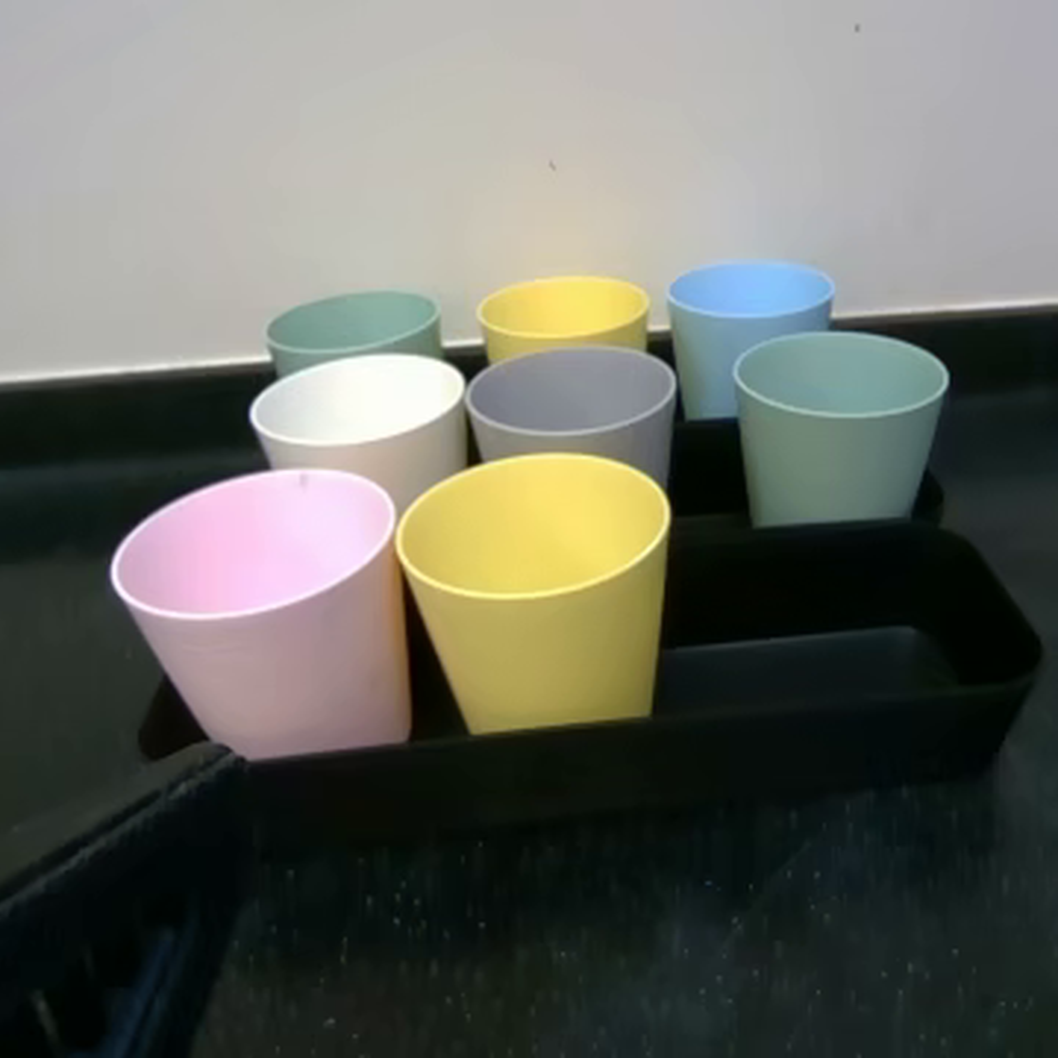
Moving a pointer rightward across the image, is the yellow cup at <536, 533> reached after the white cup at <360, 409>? Yes
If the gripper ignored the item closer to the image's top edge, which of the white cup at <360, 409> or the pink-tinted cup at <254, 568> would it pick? The pink-tinted cup
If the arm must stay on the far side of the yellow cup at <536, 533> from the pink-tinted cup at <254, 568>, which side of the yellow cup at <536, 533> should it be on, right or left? Right
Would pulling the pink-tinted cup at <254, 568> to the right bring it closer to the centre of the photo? Yes
